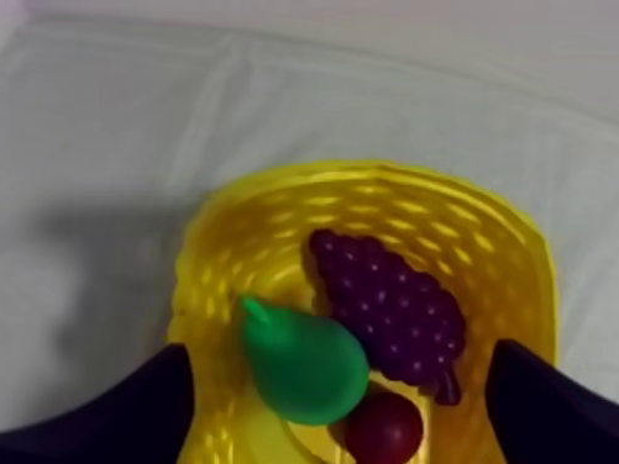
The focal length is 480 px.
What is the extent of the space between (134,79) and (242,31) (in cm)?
10.9

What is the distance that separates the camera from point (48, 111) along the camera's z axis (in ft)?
1.268

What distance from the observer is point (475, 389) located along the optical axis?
0.905 feet

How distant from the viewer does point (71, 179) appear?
1.202 ft

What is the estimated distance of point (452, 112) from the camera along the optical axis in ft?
1.277

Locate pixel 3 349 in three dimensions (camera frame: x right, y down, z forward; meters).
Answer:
(-0.251, 0.095, 0.323)

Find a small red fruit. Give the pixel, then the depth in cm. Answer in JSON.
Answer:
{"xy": [383, 425], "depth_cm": 25.6}

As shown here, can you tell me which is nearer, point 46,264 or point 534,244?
point 534,244

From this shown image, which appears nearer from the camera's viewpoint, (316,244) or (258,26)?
(316,244)

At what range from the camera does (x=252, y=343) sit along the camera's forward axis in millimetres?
273

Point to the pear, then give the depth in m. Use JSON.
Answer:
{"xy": [303, 363], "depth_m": 0.263}

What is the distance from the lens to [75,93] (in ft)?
1.285

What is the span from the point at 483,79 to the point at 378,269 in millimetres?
224

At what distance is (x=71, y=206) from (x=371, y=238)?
0.244 m

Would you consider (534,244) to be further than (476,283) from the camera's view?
No

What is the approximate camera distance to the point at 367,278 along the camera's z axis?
0.297 metres

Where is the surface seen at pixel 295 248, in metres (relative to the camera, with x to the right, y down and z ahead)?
(-0.009, 0.011, 0.308)

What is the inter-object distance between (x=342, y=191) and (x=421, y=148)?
0.443ft

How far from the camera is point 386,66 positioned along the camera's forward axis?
40.1 centimetres
